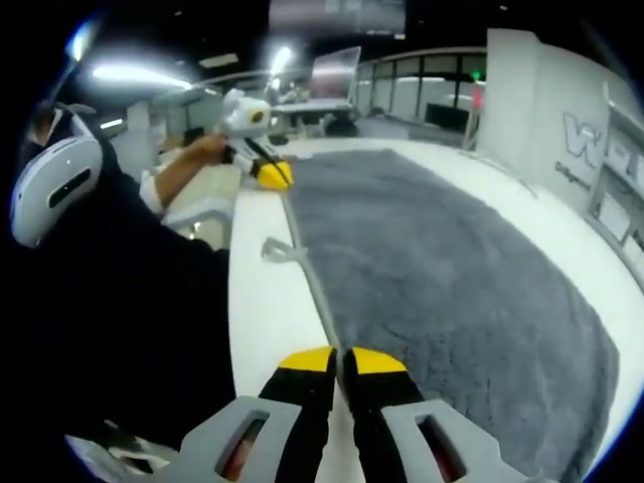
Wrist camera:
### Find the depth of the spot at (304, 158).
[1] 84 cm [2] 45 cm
[2]

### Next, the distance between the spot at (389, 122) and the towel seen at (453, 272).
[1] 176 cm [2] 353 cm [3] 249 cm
[3]

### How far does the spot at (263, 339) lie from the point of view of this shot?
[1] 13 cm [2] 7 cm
[1]

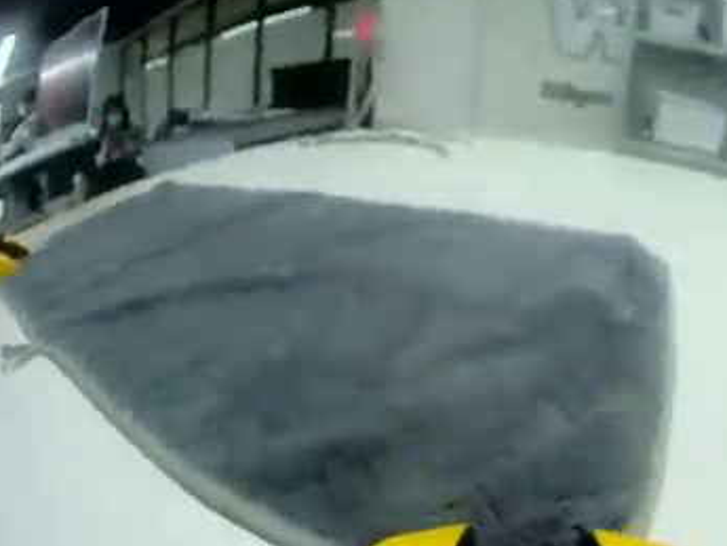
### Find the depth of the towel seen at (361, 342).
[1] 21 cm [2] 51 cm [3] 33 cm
[1]

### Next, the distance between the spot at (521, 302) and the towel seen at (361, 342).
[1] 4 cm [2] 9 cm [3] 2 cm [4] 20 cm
[2]

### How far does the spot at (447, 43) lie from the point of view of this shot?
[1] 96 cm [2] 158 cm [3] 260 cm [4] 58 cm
[3]

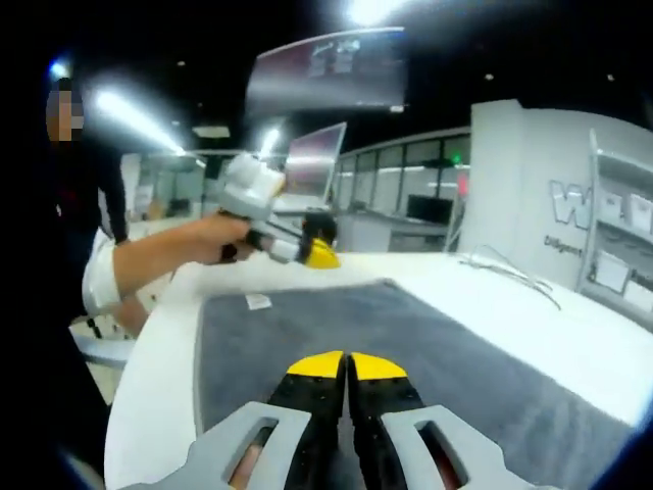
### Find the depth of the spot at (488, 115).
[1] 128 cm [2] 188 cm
[2]

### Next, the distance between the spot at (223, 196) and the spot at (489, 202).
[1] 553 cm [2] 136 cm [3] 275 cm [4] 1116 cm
[3]

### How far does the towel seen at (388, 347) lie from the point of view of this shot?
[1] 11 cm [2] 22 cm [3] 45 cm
[2]

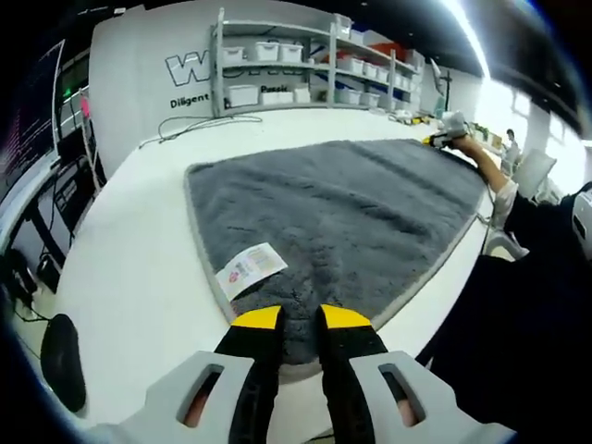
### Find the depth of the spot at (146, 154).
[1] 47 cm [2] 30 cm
[1]

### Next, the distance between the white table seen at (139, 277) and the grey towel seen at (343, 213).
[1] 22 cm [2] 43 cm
[1]

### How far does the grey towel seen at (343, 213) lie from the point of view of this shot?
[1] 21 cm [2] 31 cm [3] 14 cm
[1]

